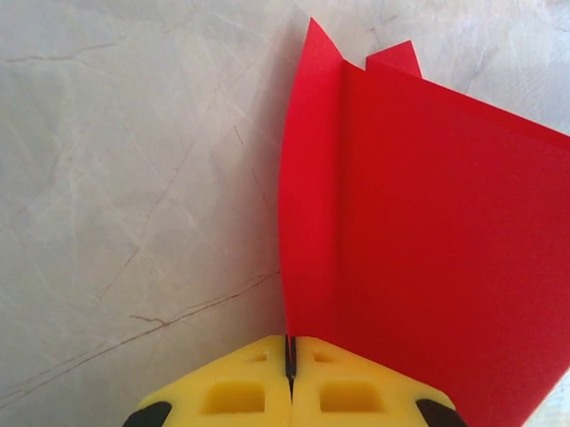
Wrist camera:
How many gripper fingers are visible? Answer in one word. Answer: Two
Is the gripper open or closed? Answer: The gripper is closed, or very nearly so.
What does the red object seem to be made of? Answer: Paper or thin card
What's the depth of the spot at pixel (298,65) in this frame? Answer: 9.2 cm
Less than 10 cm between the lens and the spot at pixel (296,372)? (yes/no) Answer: yes
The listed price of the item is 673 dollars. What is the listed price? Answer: 673 dollars
